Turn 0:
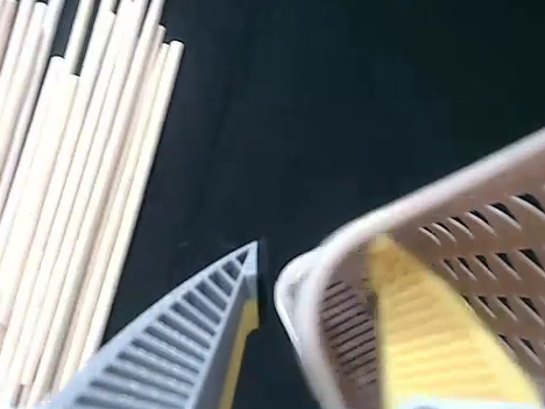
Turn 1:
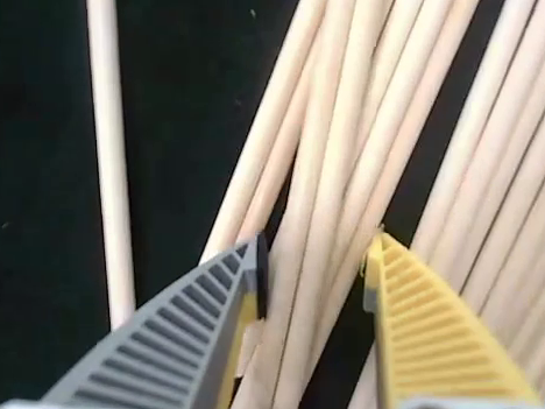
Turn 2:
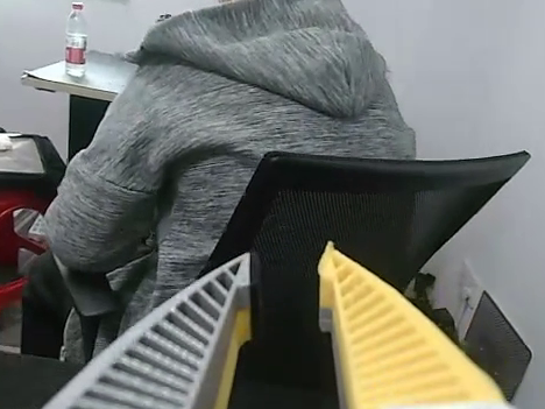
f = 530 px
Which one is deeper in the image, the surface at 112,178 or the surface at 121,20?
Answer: the surface at 121,20
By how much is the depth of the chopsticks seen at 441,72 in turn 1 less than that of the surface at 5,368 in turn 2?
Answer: 15.2 inches
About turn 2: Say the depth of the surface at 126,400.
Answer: around 3.3 inches
